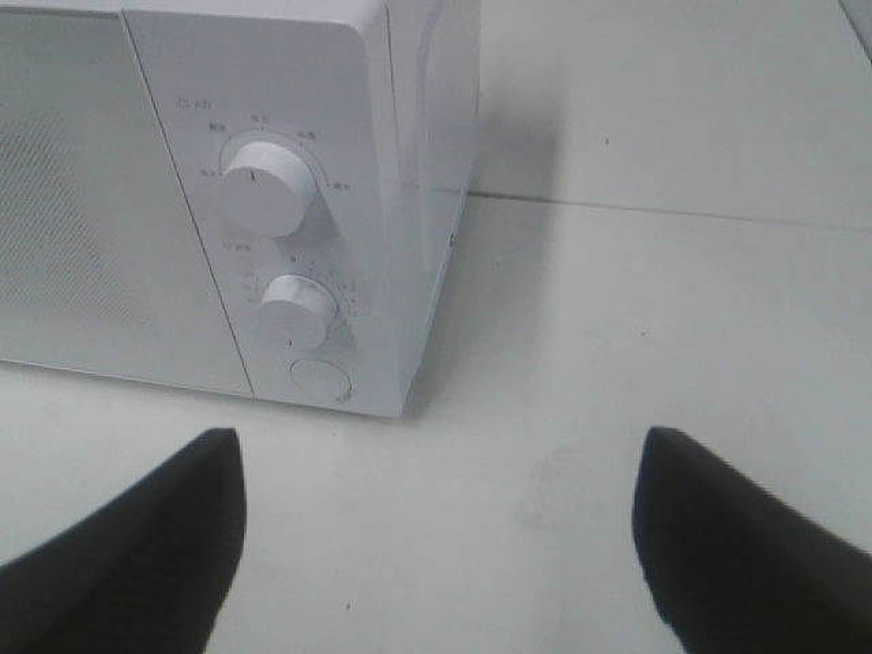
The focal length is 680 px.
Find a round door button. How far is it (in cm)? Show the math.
Position in the image: (322, 380)
Edges: (290, 370), (348, 389)
Span in pixels = √((348 - 290)² + (389 - 370)²) = 61 px
Actual span ≈ 3.4 cm
Distance = focal length × actual span / span in pixels = 680 × 3.4 / 61 = 37.9 cm
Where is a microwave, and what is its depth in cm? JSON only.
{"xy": [235, 177], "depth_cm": 27.5}
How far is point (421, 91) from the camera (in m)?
0.349
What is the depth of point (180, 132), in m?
0.283
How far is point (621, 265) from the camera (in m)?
0.518
